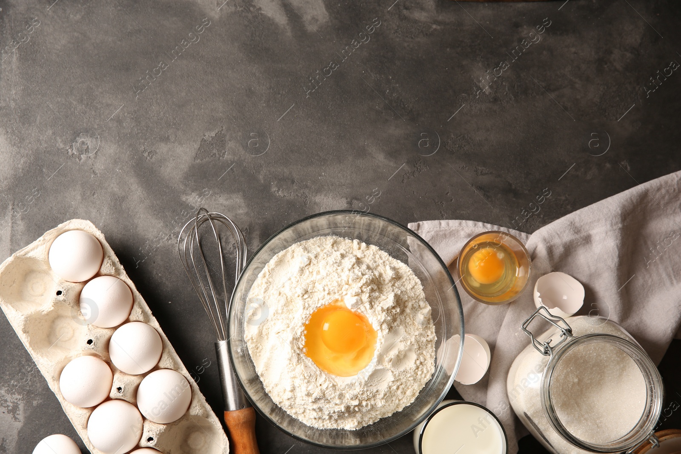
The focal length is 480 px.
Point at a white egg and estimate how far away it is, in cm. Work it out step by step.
Position in the image: (164, 396)
Endpoints: (142, 414), (184, 378)
Size in pixels = sqrt((184 - 142)^2 + (414 - 378)^2) = 55 px
True size ≈ 4.4 cm
Depth = focal length * true size / size in pixels = 480 * 4.4 / 55 = 38.4 cm
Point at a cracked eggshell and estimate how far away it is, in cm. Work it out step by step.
Position in the image: (559, 294)
Endpoints: (534, 285), (584, 303)
Size in pixels = sqrt((584 - 534)^2 + (303 - 285)^2) = 53 px
True size ≈ 4.6 cm
Depth = focal length * true size / size in pixels = 480 * 4.6 / 53 = 41.7 cm
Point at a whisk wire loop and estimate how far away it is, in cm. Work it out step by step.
Position in the image: (195, 265)
Endpoints: (203, 207), (219, 340)
Size in pixels = sqrt((219 - 203)^2 + (340 - 207)^2) = 134 px
True size ≈ 12.2 cm
Depth = focal length * true size / size in pixels = 480 * 12.2 / 134 = 43.7 cm
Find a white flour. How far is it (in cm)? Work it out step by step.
Position in the image: (361, 295)
Endpoints: (293, 246), (388, 415)
Size in pixels = sqrt((388 - 293)^2 + (415 - 246)^2) = 194 px
True size ≈ 15.2 cm
Depth = focal length * true size / size in pixels = 480 * 15.2 / 194 = 37.6 cm
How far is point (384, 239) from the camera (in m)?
0.411
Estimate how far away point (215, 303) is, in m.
0.435
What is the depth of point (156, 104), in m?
0.451
